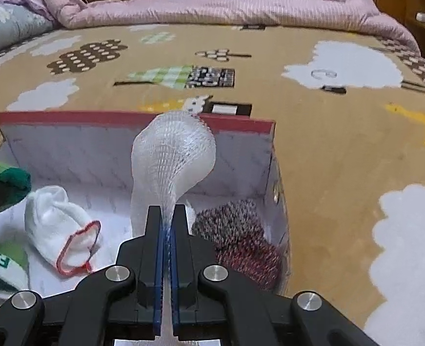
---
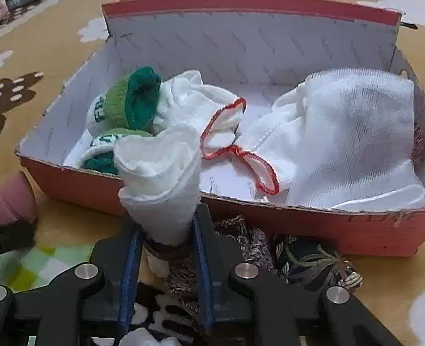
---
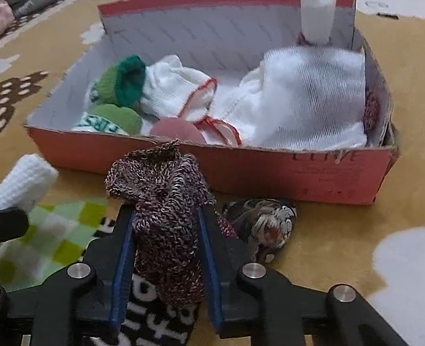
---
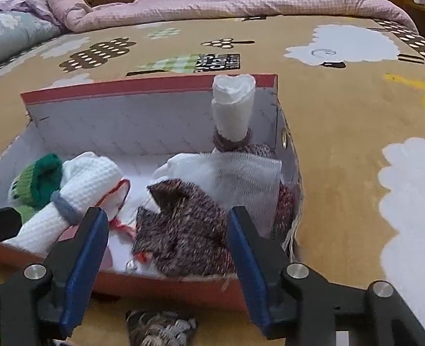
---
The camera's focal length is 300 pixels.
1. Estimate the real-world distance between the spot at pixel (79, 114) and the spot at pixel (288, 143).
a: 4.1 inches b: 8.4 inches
b
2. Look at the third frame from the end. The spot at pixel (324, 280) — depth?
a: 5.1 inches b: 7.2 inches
a
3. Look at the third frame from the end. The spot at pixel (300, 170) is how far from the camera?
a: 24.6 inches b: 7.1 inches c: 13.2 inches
b
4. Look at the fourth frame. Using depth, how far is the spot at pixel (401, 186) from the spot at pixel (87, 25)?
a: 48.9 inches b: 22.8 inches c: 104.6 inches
a
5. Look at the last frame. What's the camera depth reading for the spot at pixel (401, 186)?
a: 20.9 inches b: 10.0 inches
b
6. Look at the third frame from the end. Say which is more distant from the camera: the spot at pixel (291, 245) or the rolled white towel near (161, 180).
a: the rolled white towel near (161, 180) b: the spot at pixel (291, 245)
b
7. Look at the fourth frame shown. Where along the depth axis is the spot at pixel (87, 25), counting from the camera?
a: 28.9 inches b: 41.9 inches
b
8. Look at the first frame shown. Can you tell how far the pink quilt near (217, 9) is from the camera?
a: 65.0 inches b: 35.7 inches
b
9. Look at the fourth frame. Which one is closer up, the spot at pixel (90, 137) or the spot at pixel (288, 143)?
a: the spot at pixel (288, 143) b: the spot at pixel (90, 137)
a
